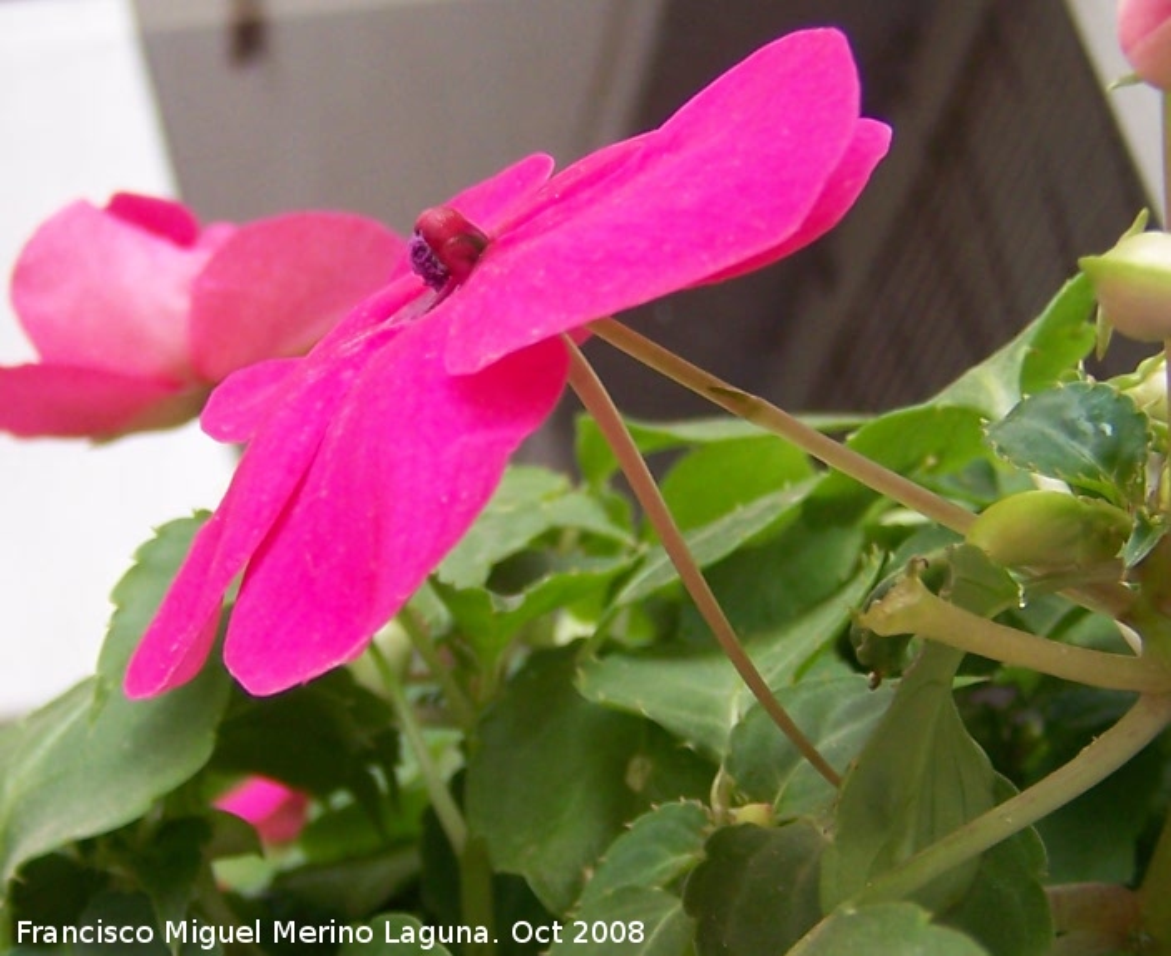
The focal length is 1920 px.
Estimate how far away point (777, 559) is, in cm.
13.1
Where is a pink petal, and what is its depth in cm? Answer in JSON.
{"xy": [669, 203], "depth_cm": 8.5}
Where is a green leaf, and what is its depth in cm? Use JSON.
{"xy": [709, 672], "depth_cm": 12.1}
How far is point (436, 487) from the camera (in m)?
0.082
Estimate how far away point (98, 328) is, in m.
0.153
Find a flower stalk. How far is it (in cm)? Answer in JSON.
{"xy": [681, 551], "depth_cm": 9.9}
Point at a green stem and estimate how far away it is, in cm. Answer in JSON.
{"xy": [824, 449], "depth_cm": 9.3}
